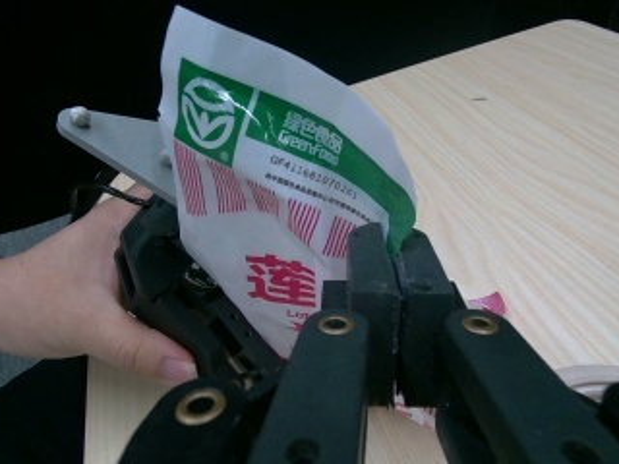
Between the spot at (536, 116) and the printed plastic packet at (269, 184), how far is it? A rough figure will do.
About 356 mm.
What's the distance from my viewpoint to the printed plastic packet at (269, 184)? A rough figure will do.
About 106 mm.
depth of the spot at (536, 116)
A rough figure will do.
About 369 mm.
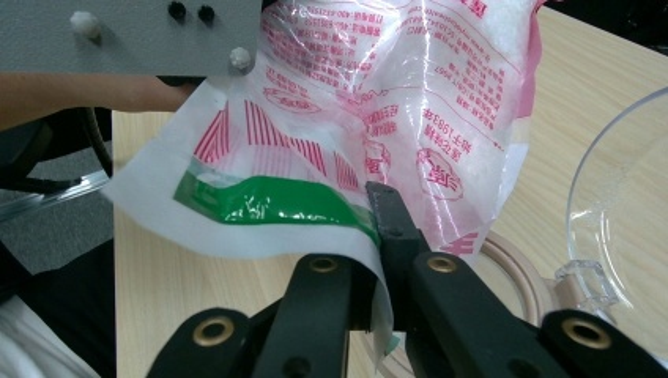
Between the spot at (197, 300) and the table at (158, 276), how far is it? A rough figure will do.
About 44 mm.
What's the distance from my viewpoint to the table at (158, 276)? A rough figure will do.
About 271 mm.
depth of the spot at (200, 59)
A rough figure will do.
About 91 mm.
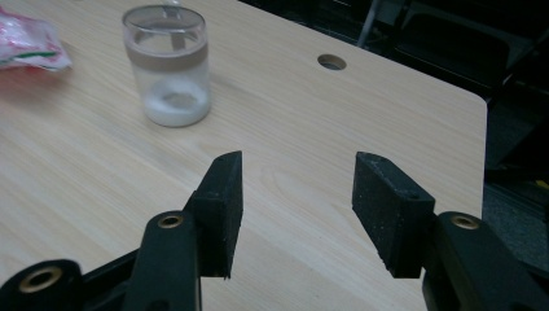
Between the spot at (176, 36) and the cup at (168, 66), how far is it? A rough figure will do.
About 28 mm.
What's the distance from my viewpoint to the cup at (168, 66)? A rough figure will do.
About 266 mm.
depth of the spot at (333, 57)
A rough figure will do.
About 484 mm.
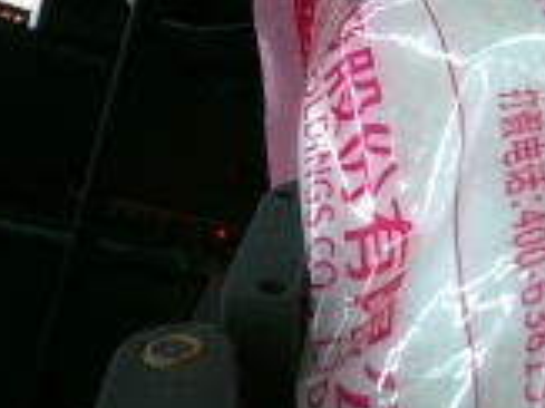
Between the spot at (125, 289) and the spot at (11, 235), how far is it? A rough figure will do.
About 257 mm.
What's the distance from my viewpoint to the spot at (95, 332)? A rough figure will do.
About 1582 mm.
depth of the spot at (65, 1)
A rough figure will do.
About 1853 mm.
